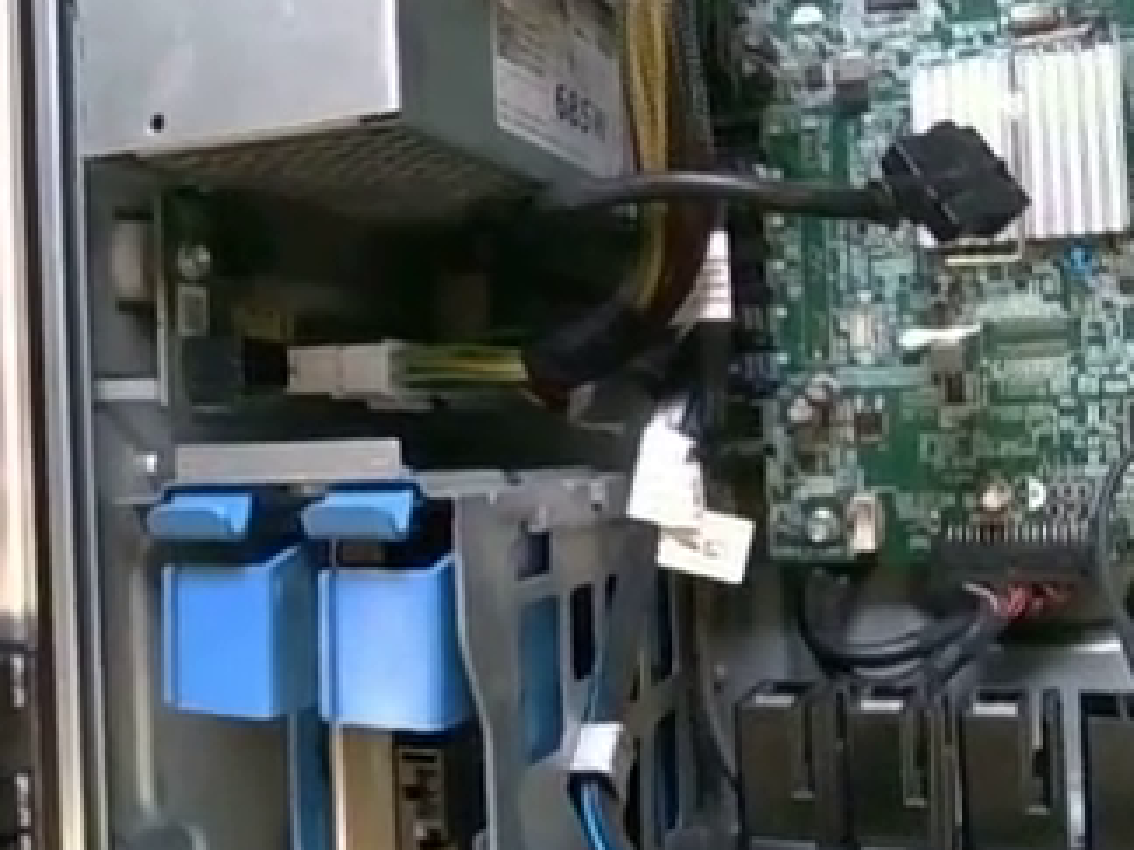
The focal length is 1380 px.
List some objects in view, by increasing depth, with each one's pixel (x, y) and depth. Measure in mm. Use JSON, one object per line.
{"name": "black power connector", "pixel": [946, 180], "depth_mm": 265}
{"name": "silver heat sink", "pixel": [1055, 113], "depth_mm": 304}

